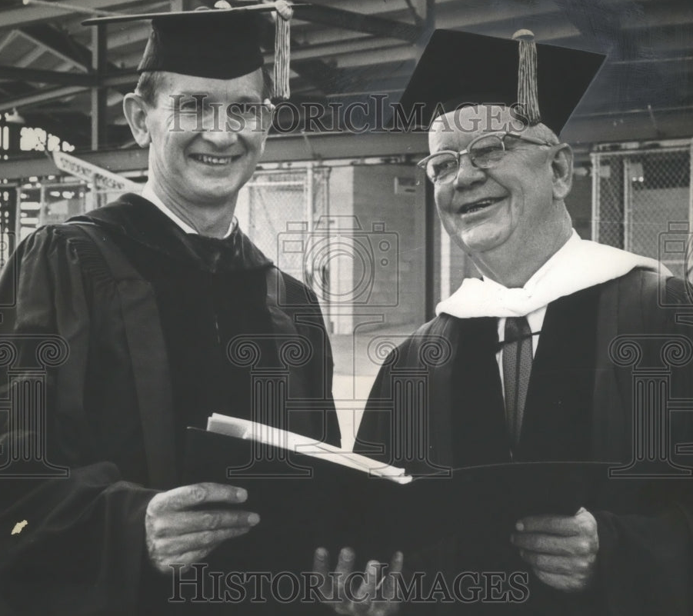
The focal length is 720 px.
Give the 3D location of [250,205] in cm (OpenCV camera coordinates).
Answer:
(-36, -38, 265)

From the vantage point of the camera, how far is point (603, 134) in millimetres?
2691

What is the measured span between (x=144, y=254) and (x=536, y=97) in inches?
60.2

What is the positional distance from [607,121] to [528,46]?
41 centimetres

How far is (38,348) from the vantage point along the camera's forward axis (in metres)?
2.56

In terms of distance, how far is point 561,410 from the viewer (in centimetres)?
262

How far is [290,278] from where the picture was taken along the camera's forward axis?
2.65 m

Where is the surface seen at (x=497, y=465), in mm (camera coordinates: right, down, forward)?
(546, 571, 2601)

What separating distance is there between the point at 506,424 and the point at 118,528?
145cm

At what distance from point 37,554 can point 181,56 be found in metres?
1.89

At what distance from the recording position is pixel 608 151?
2688mm

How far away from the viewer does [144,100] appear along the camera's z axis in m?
2.62

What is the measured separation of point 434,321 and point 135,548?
1.37m

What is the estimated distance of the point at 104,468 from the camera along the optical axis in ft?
8.41

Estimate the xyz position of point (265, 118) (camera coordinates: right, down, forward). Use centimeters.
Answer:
(-29, -69, 262)

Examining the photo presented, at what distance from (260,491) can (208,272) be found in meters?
0.82

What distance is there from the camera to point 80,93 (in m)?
2.70

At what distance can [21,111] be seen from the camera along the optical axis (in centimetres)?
268
